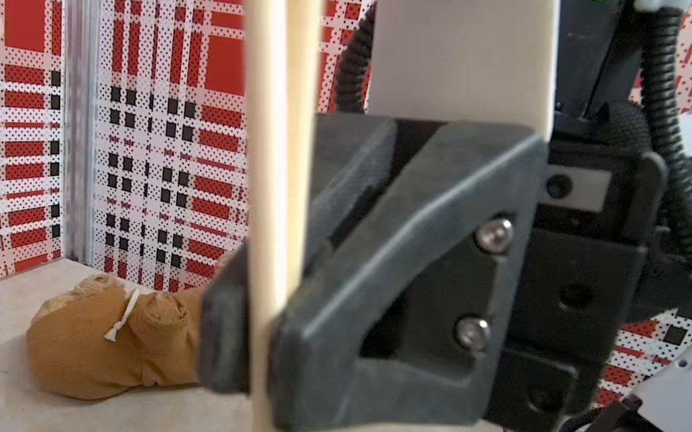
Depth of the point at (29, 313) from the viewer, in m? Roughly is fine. Somewhere near 0.52 m.
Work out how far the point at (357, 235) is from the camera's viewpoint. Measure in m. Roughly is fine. About 0.07 m from the camera.
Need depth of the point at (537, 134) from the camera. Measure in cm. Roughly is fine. Estimated at 10 cm.
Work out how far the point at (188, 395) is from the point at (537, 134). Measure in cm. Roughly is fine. 46 cm or so.
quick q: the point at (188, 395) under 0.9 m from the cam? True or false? true
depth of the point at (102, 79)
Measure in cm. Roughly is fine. About 72 cm from the camera.
